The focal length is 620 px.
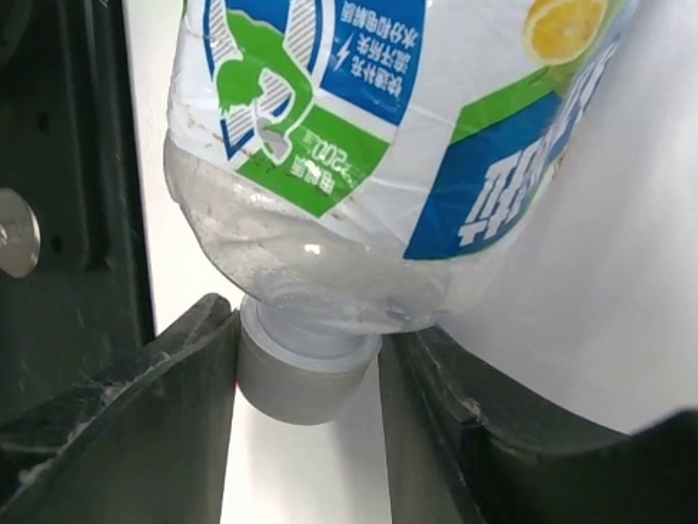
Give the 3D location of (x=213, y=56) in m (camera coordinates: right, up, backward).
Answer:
(-0.021, 0.032, -0.093)

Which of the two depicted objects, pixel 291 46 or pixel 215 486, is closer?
pixel 291 46

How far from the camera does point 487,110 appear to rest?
0.084 meters

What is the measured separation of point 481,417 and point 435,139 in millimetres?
37

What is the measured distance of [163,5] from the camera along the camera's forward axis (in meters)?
0.177

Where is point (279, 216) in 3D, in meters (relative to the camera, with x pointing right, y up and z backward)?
(-0.011, 0.007, -0.098)

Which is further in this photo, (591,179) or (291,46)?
(591,179)

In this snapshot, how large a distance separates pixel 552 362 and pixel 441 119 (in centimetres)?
7.9

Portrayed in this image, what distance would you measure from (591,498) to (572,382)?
10.3 centimetres

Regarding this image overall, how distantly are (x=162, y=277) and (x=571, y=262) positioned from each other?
0.120 meters

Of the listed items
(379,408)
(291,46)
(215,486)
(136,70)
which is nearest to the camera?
(291,46)

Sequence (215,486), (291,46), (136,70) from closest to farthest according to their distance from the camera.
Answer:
(291,46) → (215,486) → (136,70)

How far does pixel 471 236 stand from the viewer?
3.69 inches

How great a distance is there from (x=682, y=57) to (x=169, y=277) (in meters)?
0.146

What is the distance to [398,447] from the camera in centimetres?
11.4

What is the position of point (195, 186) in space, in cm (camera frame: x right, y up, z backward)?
(-2.6, 1.3, -10.4)

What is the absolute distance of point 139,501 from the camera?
6.9cm

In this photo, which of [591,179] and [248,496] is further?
[248,496]

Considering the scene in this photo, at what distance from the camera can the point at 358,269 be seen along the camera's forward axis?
9.8 centimetres

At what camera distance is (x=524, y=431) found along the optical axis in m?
0.073

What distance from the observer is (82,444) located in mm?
60

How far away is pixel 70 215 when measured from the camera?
0.631 feet

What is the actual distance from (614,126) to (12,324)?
0.213 m
